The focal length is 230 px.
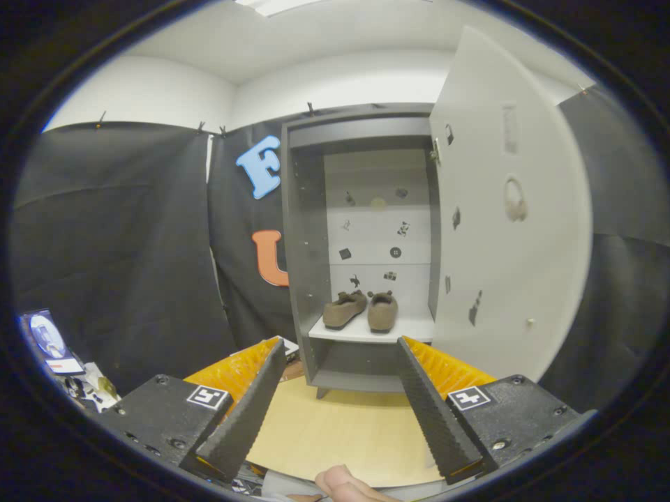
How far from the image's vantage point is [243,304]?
45.91 inches

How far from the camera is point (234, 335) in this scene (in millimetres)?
1213

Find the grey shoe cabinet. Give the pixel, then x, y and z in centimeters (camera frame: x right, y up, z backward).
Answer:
[304,230], at (-8.5, 6.6, -63.1)

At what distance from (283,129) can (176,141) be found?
0.878m

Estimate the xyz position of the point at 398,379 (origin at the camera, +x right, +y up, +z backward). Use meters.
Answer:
(0.194, -0.449, -0.574)

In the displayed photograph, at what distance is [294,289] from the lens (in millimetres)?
570

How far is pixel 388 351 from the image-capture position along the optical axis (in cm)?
74.5

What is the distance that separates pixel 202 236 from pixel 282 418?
3.504 ft

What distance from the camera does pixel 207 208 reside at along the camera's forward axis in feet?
3.755

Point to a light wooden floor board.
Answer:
(339, 432)

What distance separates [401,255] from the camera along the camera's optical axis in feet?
2.488

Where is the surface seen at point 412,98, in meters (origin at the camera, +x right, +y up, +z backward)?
(0.413, 0.965, -0.927)

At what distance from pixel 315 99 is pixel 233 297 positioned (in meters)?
1.433

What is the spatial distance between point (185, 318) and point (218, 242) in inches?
20.01

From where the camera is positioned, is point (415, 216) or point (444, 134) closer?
point (444, 134)

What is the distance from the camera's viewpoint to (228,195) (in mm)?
1133

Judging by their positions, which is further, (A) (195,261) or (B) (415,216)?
(A) (195,261)

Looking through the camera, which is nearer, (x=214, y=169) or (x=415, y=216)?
(x=415, y=216)

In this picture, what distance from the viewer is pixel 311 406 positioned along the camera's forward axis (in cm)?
59.7
